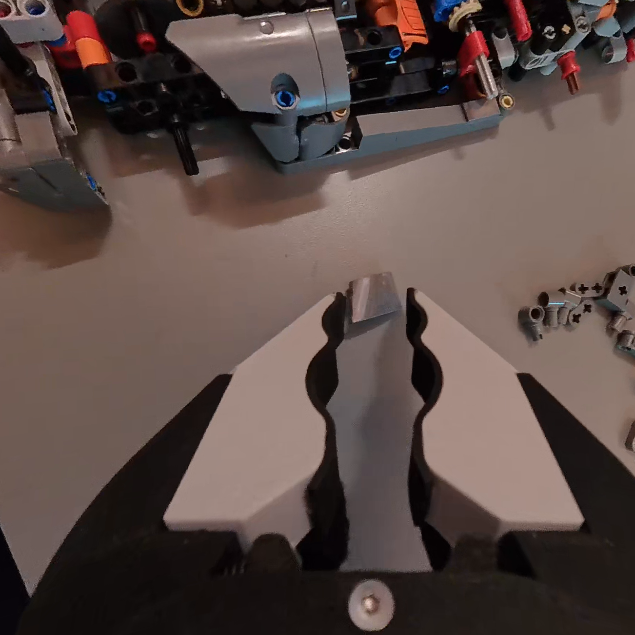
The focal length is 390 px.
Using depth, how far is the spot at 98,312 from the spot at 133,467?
9.1 centimeters
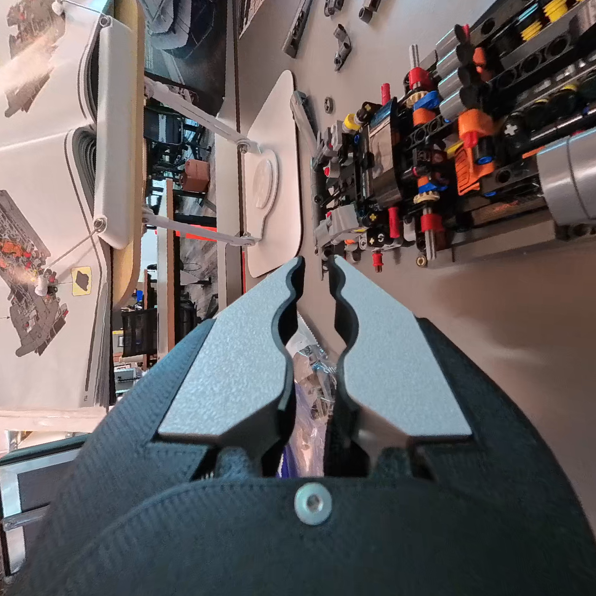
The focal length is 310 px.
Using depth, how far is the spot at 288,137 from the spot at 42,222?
25.2 centimeters
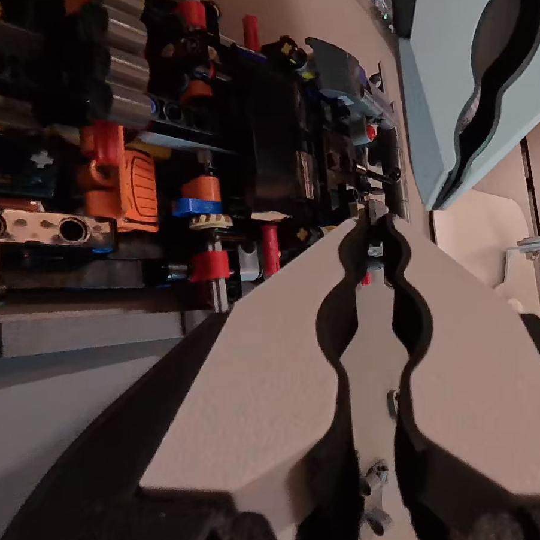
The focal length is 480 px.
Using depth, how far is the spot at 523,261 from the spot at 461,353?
34.0 centimeters
